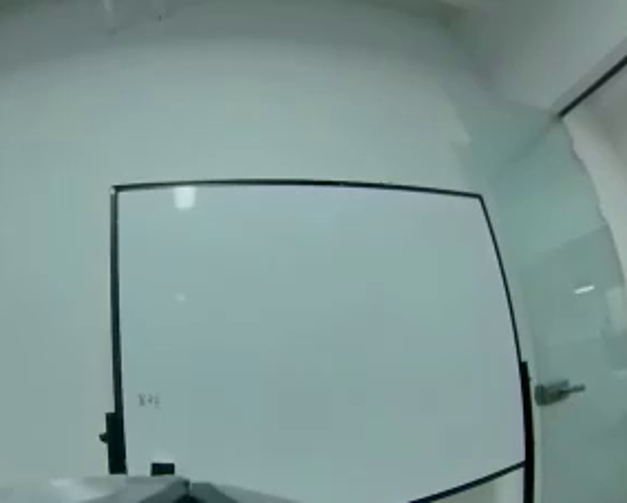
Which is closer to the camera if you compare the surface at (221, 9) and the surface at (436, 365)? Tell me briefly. The surface at (436, 365) is nearer.
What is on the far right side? A glass door with a handle
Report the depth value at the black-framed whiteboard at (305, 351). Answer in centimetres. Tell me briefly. 75.8 centimetres.
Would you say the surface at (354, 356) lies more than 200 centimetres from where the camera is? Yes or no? No.
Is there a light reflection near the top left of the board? Yes, there is.
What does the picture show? A mostly blank whiteboard with a black frame stands in front of a pale wall, with a glass door to the right.
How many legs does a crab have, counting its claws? A crab has ten legs, counting its two claws.
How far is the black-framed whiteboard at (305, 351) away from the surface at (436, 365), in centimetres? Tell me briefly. Around 37.2 centimetres.
